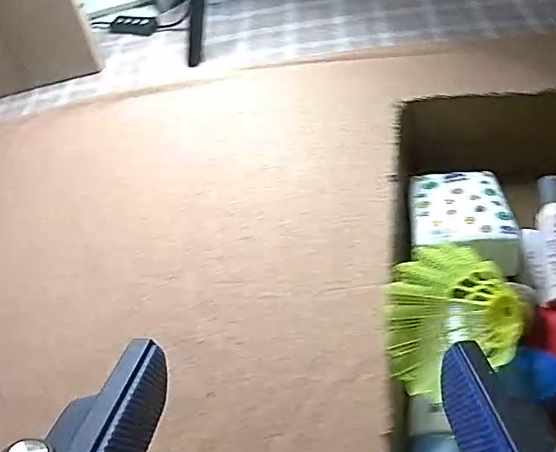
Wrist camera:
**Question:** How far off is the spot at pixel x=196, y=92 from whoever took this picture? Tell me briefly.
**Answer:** 464 mm or so.

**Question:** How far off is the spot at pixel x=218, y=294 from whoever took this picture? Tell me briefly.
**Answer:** 333 mm or so.

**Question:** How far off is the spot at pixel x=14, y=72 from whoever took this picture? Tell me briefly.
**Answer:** 538 mm or so.

